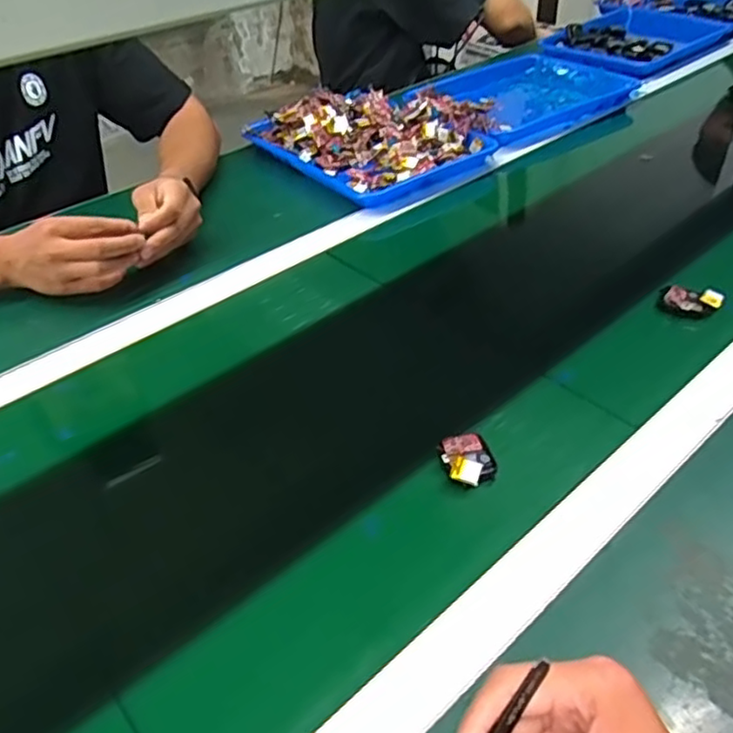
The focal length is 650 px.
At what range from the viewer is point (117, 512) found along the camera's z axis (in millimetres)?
871

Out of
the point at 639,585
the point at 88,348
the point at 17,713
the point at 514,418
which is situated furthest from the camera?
the point at 17,713

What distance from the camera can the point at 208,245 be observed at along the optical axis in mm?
783

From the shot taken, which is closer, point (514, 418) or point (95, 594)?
point (514, 418)

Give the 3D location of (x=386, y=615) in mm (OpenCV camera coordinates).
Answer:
(13, 162, 422)

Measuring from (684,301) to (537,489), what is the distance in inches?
11.38

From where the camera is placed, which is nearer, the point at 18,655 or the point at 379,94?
the point at 18,655

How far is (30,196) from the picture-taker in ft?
2.909

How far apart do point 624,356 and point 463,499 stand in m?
0.230

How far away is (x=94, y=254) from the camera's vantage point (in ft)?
2.101

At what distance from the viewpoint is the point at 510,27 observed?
1.323m

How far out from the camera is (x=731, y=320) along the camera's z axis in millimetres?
656

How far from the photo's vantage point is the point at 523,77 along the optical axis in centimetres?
114.8

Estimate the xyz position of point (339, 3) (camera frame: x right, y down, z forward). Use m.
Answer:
(-0.052, -0.693, 1.242)

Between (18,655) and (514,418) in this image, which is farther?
(18,655)

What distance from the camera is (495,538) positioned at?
0.455 meters

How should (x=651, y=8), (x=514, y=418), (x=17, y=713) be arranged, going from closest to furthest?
(x=514, y=418), (x=17, y=713), (x=651, y=8)

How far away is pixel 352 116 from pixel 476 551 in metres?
0.731

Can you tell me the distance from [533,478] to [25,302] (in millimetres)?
564

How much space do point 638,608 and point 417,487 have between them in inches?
6.60

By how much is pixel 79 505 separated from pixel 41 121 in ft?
1.664

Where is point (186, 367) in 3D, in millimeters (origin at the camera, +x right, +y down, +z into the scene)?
(-171, 1, 621)

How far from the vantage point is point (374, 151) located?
36.77 inches
